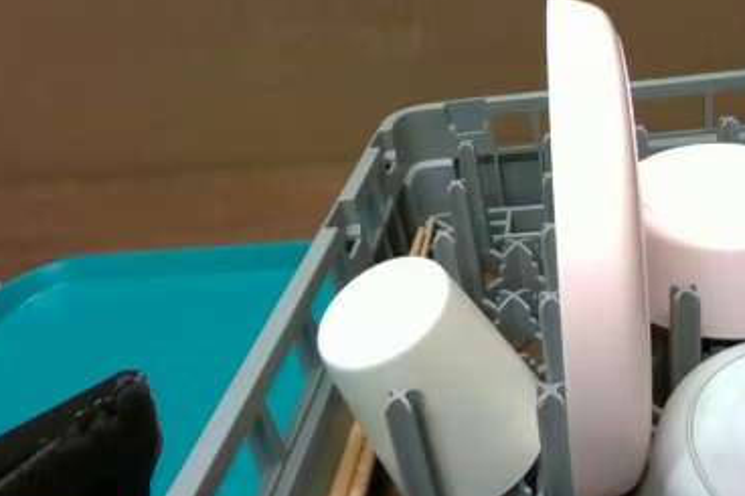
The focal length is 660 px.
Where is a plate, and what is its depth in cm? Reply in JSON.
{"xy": [592, 128], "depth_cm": 17.1}
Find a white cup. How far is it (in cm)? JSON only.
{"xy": [407, 335], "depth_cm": 23.6}
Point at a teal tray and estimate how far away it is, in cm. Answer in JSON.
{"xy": [160, 312], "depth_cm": 46.3}
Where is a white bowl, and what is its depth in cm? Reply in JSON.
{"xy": [709, 490], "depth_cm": 17.1}
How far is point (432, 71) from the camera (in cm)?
61.4
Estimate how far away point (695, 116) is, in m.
0.47
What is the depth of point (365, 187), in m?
0.38
